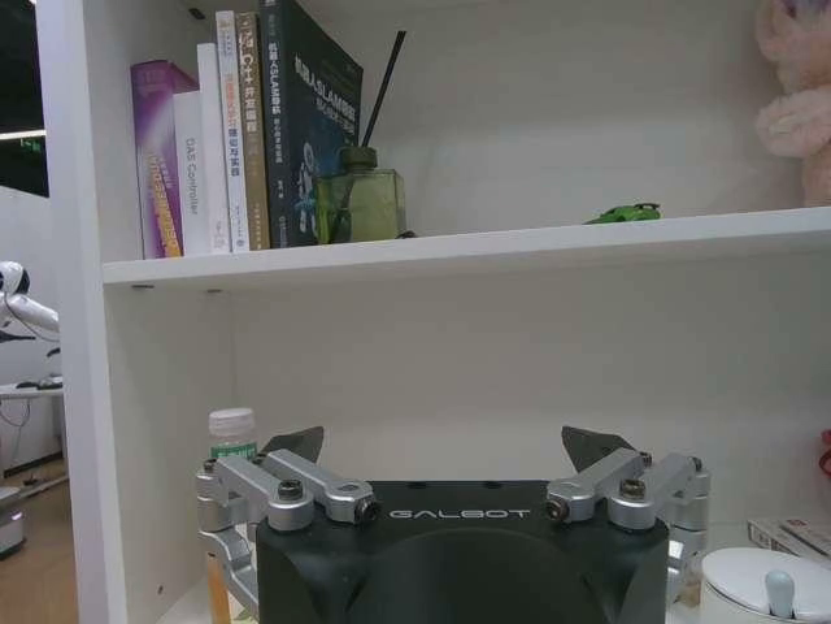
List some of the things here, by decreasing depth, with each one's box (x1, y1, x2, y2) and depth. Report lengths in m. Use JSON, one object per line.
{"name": "white box", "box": [748, 519, 831, 569], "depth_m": 0.553}
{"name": "dark blue book", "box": [260, 0, 362, 247], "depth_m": 0.538}
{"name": "green glass bottle", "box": [316, 147, 406, 244], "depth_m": 0.535}
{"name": "purple box", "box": [131, 61, 199, 259], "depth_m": 0.500}
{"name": "white book", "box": [174, 91, 212, 256], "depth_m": 0.497}
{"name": "white book", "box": [197, 43, 231, 254], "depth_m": 0.490}
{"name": "white book", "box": [216, 10, 249, 252], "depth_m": 0.485}
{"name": "brown book", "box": [236, 12, 270, 251], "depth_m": 0.483}
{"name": "plastic bottle", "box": [209, 408, 257, 459], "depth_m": 0.460}
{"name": "green toy car", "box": [586, 203, 661, 225], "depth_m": 0.449}
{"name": "white lidded mug", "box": [701, 549, 831, 624], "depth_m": 0.320}

